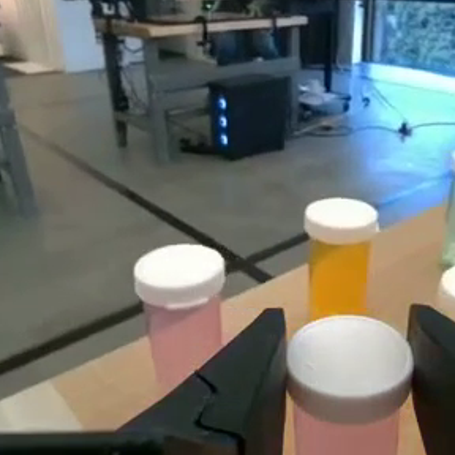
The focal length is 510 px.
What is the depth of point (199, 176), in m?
3.02
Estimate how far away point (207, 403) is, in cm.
6.6
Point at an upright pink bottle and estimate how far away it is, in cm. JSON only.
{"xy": [348, 413], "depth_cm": 9.7}
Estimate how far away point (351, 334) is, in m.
0.11
